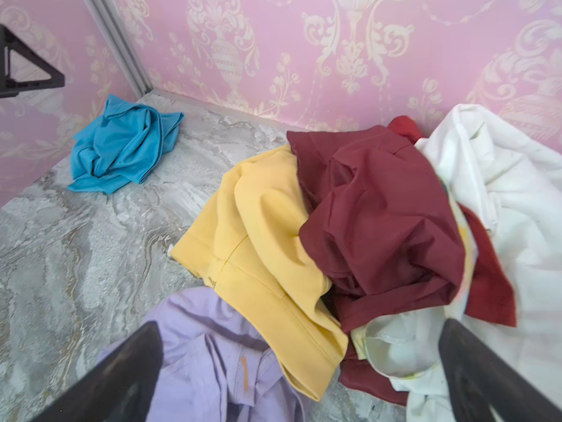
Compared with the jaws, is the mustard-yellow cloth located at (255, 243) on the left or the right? left
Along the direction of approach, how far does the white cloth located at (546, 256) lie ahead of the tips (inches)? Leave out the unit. 6.3
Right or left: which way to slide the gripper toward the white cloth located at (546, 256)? right
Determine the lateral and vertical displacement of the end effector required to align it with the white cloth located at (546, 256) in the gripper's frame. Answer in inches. right: 10.3 and down: 4.5
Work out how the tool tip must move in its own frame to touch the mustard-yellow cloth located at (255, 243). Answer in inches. left: 1.8, down: 4.8 and forward: 7.6
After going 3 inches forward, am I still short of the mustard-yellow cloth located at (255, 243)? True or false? True.
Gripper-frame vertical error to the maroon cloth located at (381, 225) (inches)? down: 2.9
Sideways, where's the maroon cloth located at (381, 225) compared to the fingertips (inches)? right: 3.2
